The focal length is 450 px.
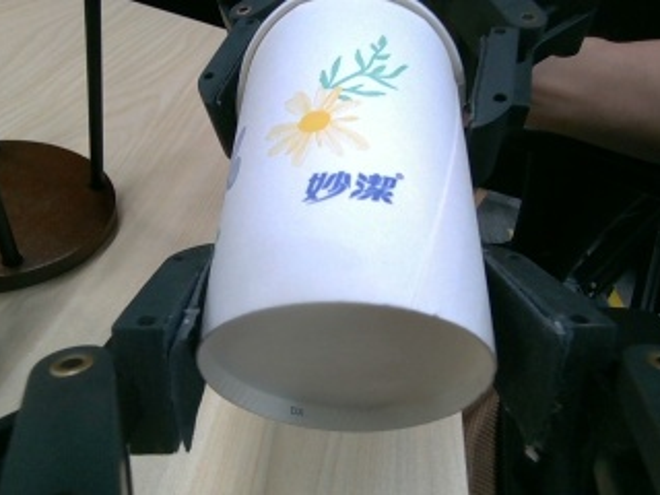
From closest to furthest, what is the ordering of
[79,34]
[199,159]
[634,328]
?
[199,159] → [634,328] → [79,34]

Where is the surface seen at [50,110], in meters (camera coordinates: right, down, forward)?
(-0.192, -0.094, 0.292)

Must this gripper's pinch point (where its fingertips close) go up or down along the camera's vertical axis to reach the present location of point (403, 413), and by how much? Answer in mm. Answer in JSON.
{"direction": "down", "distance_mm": 27}

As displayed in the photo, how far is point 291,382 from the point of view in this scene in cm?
8.4

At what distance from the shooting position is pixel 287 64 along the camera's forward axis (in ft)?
0.290

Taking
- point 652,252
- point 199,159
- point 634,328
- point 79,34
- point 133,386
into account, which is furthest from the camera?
point 652,252

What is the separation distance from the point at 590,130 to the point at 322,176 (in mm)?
312

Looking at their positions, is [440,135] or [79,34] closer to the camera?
[440,135]

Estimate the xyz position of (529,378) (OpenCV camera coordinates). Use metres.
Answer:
(0.033, 0.022, 0.076)

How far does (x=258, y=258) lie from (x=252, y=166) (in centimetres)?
2.1

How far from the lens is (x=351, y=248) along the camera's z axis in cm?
6.6

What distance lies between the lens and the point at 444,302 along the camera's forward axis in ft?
0.219

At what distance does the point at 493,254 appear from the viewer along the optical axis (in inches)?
3.70

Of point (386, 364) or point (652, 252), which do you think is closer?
point (386, 364)

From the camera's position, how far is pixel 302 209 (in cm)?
7.1

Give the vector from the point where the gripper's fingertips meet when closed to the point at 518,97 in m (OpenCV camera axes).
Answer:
(0.047, -0.046, 0.008)

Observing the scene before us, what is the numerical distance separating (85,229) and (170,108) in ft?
0.519

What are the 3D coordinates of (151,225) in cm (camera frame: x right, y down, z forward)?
(-9.9, -1.2, 24.1)

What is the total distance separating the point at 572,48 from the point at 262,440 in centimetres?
17.6

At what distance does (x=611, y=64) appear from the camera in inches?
11.72

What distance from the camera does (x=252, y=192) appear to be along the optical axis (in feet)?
0.255

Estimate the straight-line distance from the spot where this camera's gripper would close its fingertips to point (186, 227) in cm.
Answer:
15.8

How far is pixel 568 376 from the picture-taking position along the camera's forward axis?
0.070 meters

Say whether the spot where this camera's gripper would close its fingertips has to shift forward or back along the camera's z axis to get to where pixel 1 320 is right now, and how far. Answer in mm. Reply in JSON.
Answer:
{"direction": "forward", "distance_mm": 64}

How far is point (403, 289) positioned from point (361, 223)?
12mm

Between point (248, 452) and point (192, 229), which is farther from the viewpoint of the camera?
point (192, 229)

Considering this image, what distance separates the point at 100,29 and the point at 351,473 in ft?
0.697
